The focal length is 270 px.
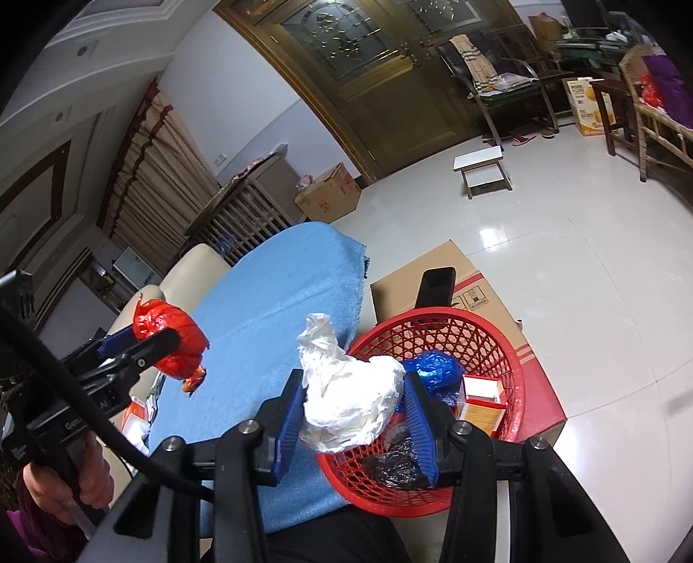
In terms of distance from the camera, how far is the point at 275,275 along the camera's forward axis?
0.583 meters

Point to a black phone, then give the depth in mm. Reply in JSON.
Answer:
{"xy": [437, 288], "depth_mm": 504}

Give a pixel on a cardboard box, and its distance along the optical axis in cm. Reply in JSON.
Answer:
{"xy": [469, 285], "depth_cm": 47.1}

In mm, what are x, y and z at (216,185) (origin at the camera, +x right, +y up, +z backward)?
(-1519, 1149, -2746)

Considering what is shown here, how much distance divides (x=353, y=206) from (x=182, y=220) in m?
2.400

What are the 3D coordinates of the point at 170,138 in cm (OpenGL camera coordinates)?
(-198.8, 168.1, -224.3)

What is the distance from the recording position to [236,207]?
86.29 inches

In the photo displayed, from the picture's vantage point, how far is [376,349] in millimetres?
352

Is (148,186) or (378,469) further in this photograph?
(148,186)

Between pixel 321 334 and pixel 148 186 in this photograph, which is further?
pixel 148 186

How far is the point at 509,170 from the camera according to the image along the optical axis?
136.5cm

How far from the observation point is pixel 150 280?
3684mm

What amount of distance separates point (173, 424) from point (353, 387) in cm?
57.0

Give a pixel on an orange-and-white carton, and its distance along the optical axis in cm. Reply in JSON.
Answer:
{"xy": [482, 399], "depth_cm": 23.2}

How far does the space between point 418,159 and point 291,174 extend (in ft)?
4.066

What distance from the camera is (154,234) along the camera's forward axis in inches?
128.65

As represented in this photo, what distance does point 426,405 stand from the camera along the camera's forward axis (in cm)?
8.4

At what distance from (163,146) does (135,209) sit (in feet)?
4.116

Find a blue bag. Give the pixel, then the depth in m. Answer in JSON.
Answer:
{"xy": [434, 369], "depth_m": 0.303}

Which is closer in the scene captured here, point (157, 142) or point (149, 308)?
point (149, 308)

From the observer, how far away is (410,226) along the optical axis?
1.582 metres
